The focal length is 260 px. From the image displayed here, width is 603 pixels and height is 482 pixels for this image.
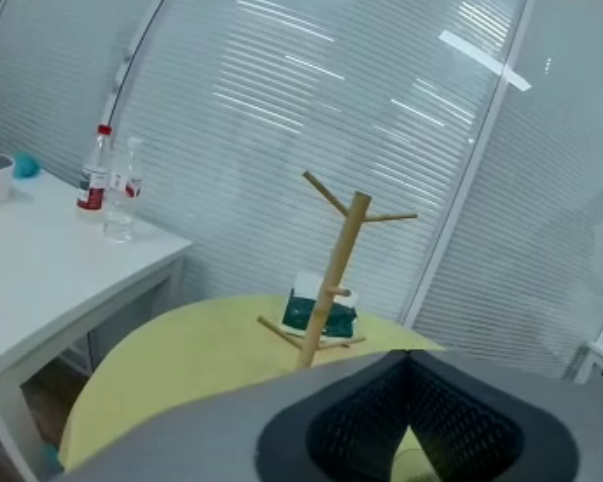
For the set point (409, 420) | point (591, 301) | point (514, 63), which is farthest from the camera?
point (591, 301)

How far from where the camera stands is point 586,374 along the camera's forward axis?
2.348 feet

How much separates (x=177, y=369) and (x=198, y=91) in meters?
0.68

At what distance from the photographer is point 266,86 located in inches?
27.25

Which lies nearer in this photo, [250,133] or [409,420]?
[409,420]

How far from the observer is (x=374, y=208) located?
2.402ft

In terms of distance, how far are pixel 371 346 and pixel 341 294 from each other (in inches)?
15.02

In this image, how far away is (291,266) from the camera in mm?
807

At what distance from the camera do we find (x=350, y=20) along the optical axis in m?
0.61

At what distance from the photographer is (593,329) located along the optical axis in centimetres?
70.4

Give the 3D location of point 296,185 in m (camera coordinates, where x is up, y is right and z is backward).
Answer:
(0.152, -0.018, -0.747)

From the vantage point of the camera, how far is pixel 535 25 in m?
0.49

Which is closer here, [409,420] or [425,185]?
[409,420]

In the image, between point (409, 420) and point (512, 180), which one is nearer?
point (409, 420)

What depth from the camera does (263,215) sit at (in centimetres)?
78.0

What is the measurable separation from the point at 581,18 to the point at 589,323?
139.4 cm

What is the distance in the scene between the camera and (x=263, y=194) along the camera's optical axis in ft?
2.51

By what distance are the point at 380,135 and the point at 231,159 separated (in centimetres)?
41.9

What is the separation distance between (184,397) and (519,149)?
102.6cm

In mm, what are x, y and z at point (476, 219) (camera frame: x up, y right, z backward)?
(65, 529, -686)

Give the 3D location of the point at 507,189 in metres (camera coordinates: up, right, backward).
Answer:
(0.165, 0.638, -0.647)

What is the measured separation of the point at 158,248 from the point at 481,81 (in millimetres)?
1006

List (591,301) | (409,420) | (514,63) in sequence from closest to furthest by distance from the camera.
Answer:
(409,420) < (514,63) < (591,301)
